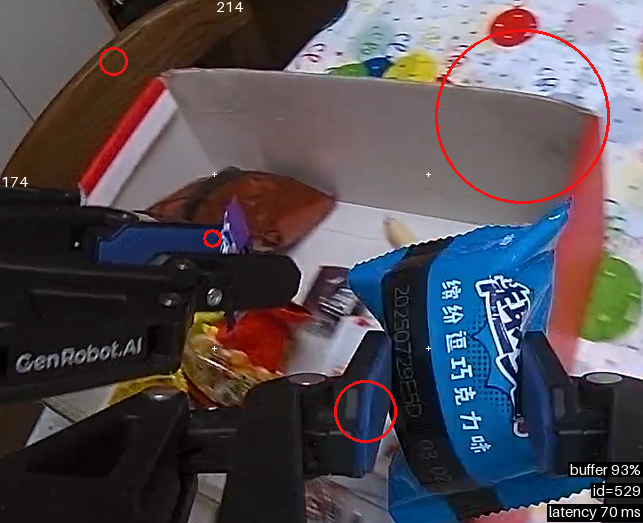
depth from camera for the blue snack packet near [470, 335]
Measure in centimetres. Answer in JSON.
{"estimate_cm": 13.8}

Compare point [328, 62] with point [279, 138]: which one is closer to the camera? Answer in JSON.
{"estimate": "point [279, 138]"}

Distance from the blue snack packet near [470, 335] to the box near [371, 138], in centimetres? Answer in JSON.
{"estimate_cm": 25.1}

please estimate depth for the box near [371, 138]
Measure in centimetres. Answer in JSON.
{"estimate_cm": 37.4}

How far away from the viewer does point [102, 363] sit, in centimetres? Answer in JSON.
{"estimate_cm": 15.2}

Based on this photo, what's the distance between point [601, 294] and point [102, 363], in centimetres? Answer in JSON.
{"estimate_cm": 28.0}

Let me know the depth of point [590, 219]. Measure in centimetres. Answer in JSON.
{"estimate_cm": 29.5}

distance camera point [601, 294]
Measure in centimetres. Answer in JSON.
{"estimate_cm": 34.2}

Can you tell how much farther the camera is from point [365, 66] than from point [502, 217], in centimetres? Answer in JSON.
{"estimate_cm": 14.2}

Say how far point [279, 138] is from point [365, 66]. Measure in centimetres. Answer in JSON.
{"estimate_cm": 14.3}

